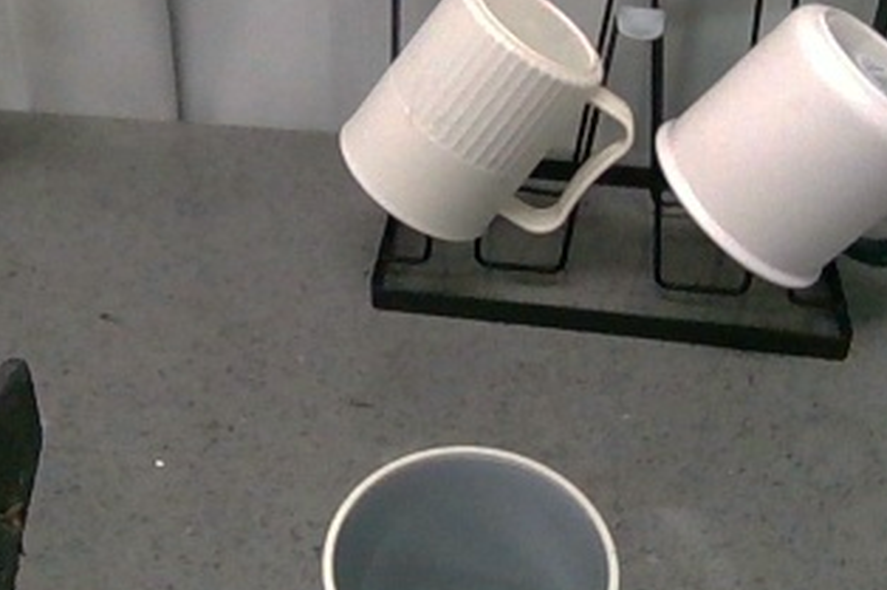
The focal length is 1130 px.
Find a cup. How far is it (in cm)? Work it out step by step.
Location: (487, 83)
Endpoints: (415, 226), (572, 26)
Size in pixels = sqrt((572 - 415)^2 + (226 - 26)^2) = 254 px
Real size ≈ 11.1 cm
Distance = focal length * real size / size in pixels = 1130 * 11.1 / 254 = 49.4 cm
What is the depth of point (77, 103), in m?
0.71
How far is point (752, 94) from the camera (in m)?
0.46
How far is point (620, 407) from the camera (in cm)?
49.2
